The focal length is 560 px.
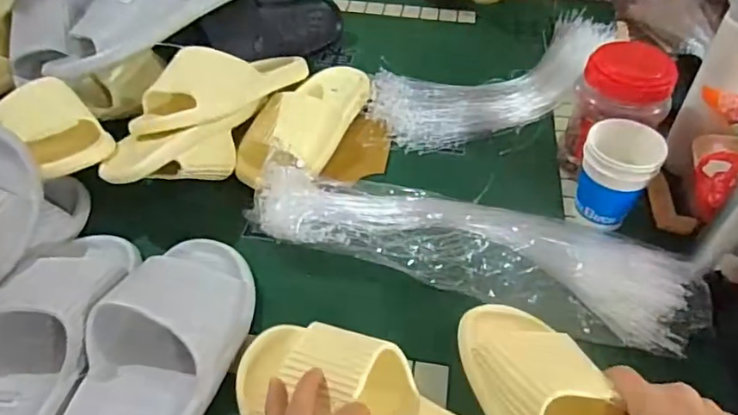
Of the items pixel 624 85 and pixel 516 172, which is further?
pixel 516 172

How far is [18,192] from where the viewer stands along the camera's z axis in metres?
0.510

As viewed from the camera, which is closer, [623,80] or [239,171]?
[623,80]

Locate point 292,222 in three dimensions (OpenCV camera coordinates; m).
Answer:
(-0.073, 0.014, 0.529)

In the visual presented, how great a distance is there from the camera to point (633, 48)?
59.7 centimetres

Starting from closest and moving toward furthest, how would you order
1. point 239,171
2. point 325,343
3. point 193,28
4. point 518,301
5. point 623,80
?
point 325,343 → point 518,301 → point 623,80 → point 239,171 → point 193,28

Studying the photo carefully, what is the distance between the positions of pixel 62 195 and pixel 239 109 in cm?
20.8

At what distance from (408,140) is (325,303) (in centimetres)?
26.2

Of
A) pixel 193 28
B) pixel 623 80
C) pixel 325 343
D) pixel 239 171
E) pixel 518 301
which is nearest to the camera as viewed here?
pixel 325 343

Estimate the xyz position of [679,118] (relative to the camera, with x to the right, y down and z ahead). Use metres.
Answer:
(0.361, -0.103, 0.646)

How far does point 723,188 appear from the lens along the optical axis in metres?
0.520

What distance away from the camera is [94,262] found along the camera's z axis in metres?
0.528

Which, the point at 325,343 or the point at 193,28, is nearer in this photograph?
the point at 325,343

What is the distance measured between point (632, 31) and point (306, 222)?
2.371ft

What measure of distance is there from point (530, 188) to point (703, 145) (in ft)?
0.592

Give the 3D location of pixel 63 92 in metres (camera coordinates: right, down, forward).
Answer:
(-0.339, -0.127, 0.617)

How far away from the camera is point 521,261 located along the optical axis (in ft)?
1.728

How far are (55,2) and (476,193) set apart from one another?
596mm

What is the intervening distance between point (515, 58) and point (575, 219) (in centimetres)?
36.7

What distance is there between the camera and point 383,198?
0.571 metres

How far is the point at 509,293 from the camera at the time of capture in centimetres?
52.2

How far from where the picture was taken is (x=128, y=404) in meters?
0.435

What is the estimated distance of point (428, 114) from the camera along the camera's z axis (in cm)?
71.1
